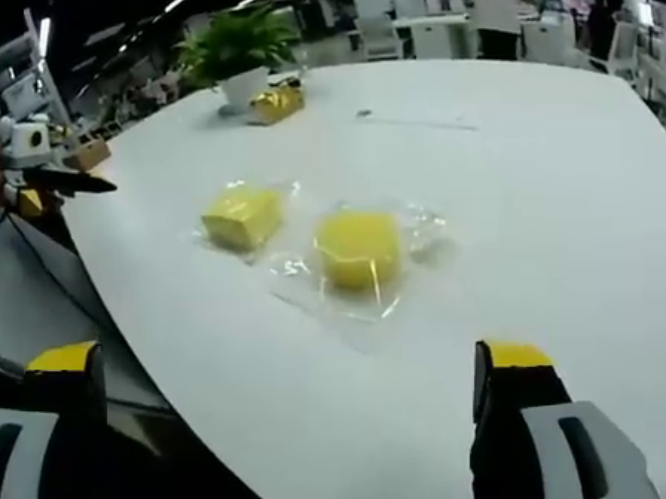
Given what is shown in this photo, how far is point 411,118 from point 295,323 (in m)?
0.465

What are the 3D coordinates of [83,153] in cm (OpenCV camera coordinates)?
(-104.7, -38.3, 97.8)

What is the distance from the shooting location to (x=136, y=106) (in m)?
3.728

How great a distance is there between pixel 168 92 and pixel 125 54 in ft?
4.418

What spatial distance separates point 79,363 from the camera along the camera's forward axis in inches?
2.85

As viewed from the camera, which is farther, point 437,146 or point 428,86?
point 428,86

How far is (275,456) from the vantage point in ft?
0.598

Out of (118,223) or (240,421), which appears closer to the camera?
(240,421)

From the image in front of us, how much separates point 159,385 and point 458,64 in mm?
1096

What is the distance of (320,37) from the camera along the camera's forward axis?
4.460 m

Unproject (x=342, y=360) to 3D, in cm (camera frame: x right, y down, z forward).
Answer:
(0.9, 8.6, 23.5)

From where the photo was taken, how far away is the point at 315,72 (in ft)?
3.904

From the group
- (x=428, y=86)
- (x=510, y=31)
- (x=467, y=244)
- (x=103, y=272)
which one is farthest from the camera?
(x=510, y=31)

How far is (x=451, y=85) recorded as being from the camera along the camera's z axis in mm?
672

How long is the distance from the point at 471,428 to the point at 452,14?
5794mm

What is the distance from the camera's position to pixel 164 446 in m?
0.198

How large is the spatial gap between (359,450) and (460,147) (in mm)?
419

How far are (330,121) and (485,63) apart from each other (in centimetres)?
62.1

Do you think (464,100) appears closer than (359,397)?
No

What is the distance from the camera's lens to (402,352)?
0.228 metres

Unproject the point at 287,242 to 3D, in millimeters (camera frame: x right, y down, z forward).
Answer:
(-52, -8, 358)

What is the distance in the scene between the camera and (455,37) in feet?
8.020

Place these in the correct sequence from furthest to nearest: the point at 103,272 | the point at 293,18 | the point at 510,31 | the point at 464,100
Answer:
the point at 293,18 → the point at 510,31 → the point at 464,100 → the point at 103,272
